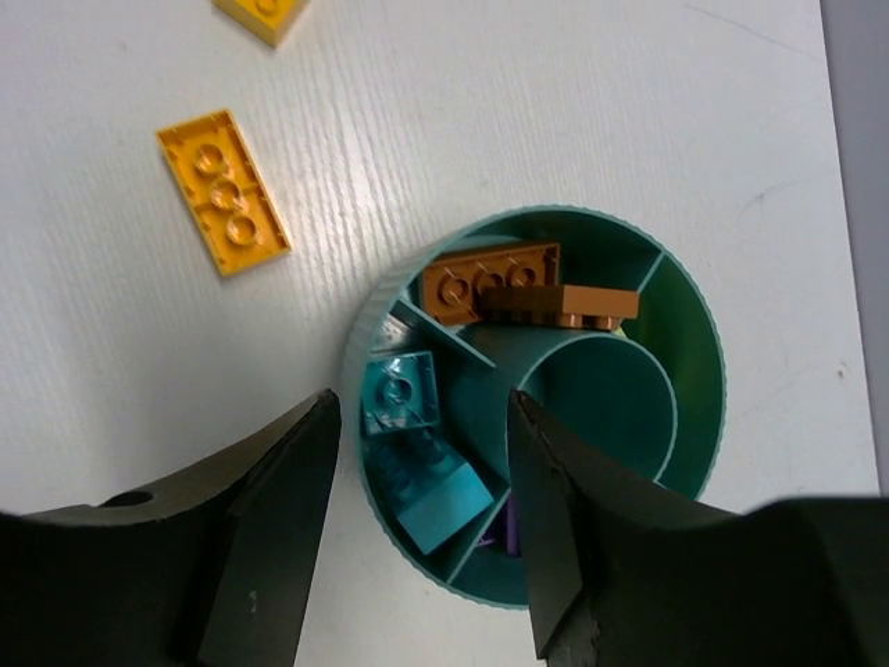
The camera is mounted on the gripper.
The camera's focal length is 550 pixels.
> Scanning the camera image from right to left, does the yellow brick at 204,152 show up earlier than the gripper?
No.
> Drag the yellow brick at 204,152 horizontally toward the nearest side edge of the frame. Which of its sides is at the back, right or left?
Right.
